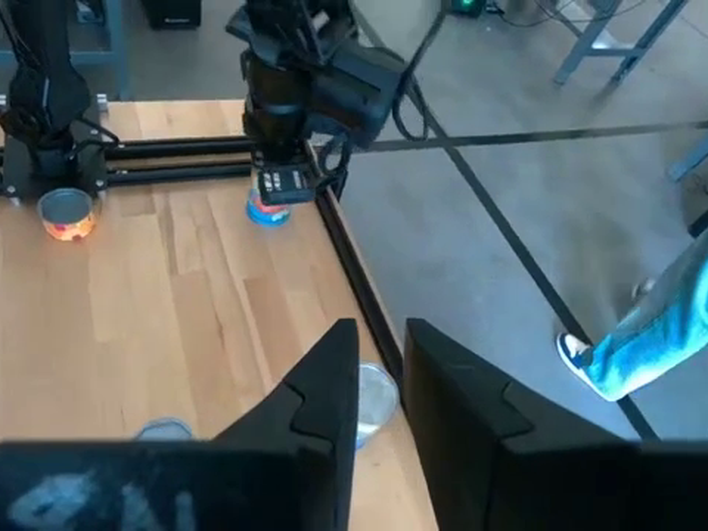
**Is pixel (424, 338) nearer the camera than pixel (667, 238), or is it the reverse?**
pixel (424, 338)

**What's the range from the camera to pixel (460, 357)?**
0.3 ft

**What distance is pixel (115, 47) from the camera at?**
5.7 ft

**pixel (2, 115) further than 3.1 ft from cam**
no

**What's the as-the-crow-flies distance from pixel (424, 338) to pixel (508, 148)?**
8.8 ft

